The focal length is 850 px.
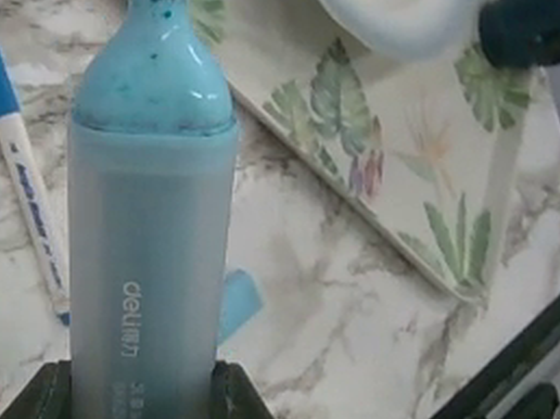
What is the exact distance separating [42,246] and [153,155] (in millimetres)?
252

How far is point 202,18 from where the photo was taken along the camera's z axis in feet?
1.455

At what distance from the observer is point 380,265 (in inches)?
21.12

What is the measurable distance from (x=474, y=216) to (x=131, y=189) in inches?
20.75

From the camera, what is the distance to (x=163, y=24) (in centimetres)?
10.9

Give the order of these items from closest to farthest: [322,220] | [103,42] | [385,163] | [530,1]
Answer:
[103,42]
[322,220]
[385,163]
[530,1]

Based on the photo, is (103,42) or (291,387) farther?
(291,387)

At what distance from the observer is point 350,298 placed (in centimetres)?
50.9

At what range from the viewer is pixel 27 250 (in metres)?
0.350

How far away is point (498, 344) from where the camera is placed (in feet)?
2.068

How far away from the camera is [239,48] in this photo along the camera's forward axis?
460 millimetres

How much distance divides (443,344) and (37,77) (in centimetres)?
33.3

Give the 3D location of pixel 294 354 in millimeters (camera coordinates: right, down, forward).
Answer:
(7, 80, 466)

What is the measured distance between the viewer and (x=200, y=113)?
0.113 meters

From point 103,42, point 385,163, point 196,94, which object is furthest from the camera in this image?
point 385,163

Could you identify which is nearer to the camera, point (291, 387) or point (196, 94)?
point (196, 94)

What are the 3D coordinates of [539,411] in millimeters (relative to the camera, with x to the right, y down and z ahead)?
(192, 151, 648)

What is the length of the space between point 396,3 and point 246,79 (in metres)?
0.123

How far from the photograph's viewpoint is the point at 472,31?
0.656 meters

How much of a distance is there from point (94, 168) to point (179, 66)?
0.059 ft

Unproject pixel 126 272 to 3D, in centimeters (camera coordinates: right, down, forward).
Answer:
(-2.2, 0.9, 12.1)

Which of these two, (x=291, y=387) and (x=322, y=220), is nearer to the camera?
(x=291, y=387)

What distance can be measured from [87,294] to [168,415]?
2.4 centimetres
